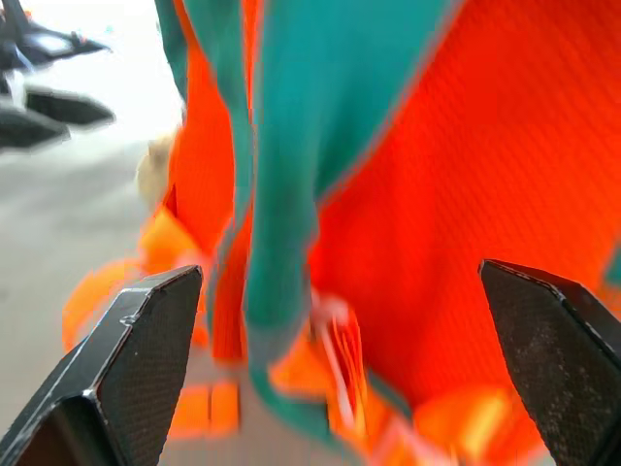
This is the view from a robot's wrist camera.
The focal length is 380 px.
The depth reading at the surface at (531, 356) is 8.0 cm.
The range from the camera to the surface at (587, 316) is 6.6 cm.
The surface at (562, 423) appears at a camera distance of 7.2 cm.
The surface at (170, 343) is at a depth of 8.2 cm.
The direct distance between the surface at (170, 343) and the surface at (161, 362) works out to 0.5 cm.
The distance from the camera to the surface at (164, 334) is 7.9 cm.
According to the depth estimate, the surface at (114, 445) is 6.2 cm from the camera.
